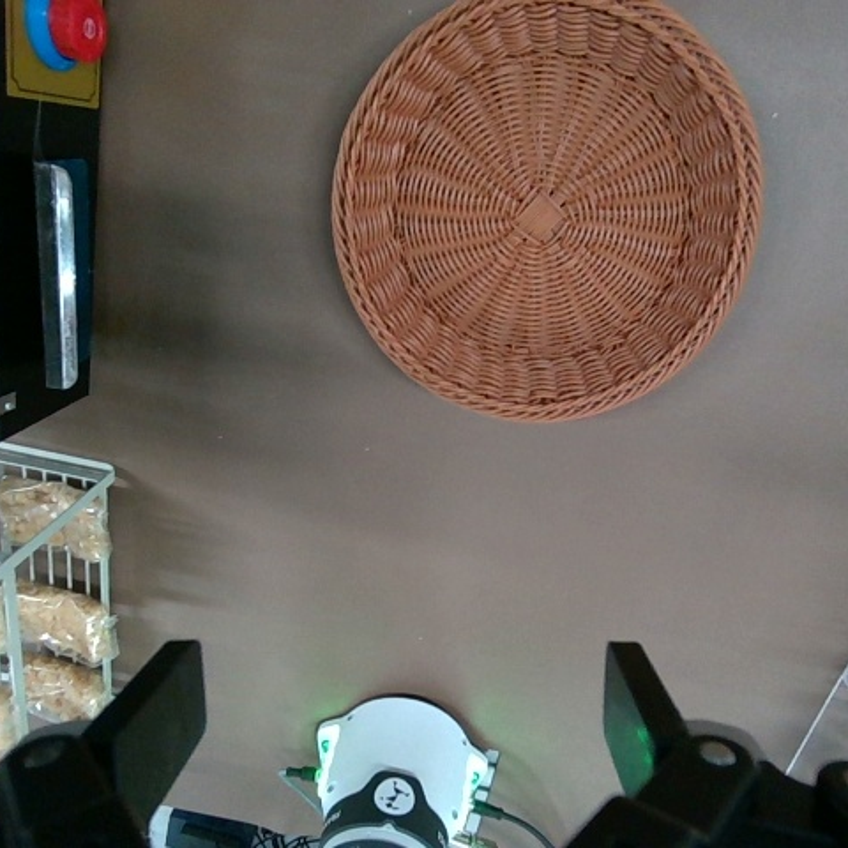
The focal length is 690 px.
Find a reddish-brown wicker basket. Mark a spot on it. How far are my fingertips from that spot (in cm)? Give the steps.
Where the fingertips would meet: at (409, 653), depth ≈ 16.3 cm
Reddish-brown wicker basket: at (548, 177), depth ≈ 49.9 cm
Forward = object depth - fingertip depth = 49.9 - 16.3 = 33.6 cm
Right of the fingertips ≈ 7.6 cm
Down from the fingertips ≈ -23.9 cm
Distance = sqrt(forward^2 + right^2 + down^2) = sqrt(33.6^2 + 7.6^2 + (-23.9)^2) = 41.9 cm
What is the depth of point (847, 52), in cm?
46.3
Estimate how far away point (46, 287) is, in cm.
45.6
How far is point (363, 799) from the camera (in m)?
0.62
